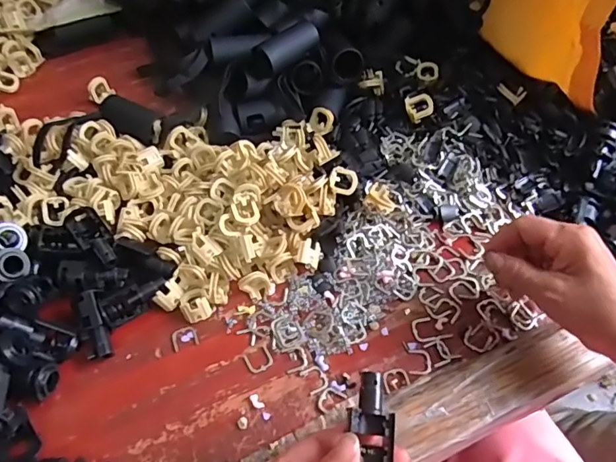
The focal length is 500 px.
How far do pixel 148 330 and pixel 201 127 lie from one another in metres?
0.199

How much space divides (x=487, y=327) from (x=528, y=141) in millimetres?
181

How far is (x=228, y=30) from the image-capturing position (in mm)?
494

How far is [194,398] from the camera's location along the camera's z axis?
14.54 inches

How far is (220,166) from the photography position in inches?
17.34

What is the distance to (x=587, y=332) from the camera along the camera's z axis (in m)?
0.317

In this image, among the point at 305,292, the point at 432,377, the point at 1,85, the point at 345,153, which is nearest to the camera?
the point at 432,377

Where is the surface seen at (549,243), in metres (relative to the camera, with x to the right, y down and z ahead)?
(0.158, 0.008, 0.331)

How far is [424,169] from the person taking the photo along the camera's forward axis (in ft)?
1.497

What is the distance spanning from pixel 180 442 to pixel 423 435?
0.550 feet

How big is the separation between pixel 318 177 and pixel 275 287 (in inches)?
3.96

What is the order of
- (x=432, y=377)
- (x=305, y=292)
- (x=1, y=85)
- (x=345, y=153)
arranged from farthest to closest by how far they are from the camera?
(x=1, y=85) > (x=345, y=153) > (x=305, y=292) > (x=432, y=377)

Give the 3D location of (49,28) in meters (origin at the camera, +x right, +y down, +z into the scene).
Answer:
(-0.275, -0.216, 0.538)

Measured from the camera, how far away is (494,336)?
0.389 metres

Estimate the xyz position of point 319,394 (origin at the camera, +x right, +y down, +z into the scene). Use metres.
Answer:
(0.009, 0.119, 0.368)

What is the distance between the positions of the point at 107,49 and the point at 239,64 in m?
0.189

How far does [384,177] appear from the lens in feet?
1.459

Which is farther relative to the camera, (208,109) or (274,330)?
(208,109)

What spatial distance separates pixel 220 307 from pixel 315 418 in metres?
0.114

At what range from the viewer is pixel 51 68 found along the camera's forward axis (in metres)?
0.548

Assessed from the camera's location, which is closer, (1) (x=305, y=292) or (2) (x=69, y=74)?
(1) (x=305, y=292)

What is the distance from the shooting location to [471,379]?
0.359 m

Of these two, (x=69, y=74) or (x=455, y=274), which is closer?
(x=455, y=274)
